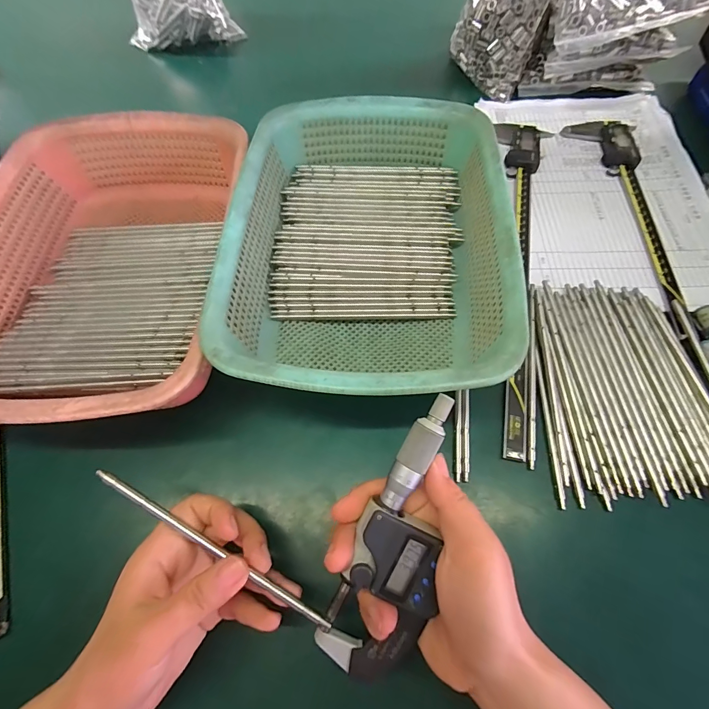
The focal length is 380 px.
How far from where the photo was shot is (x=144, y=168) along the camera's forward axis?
39.5 centimetres

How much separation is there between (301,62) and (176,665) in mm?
1053

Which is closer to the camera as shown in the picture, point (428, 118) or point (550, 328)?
point (550, 328)

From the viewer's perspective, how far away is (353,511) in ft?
0.698

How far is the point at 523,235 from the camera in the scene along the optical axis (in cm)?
36.8

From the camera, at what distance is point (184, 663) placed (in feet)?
0.735

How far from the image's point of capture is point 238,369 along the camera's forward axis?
24.0 centimetres

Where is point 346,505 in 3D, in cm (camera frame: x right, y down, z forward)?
(-0.4, 8.5, 21.3)

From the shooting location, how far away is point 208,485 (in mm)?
287

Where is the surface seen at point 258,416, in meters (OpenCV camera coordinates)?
(-0.079, 0.050, 0.308)

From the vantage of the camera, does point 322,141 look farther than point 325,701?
Yes

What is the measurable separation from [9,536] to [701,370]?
54.2 centimetres

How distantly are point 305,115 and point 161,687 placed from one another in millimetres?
446

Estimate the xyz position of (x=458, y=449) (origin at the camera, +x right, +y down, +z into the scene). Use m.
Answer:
(0.080, 0.073, 0.289)

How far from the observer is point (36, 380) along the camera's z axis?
0.282m

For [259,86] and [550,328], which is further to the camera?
[259,86]

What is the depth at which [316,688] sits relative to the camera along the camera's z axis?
23.2 centimetres

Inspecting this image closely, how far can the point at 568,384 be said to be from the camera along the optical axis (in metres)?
0.300

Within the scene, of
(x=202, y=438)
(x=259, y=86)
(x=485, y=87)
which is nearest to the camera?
(x=202, y=438)

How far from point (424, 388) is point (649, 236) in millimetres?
307

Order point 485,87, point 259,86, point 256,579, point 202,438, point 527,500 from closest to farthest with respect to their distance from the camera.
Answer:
point 256,579
point 527,500
point 202,438
point 485,87
point 259,86

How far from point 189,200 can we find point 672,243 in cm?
49.1

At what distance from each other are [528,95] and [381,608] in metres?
0.550
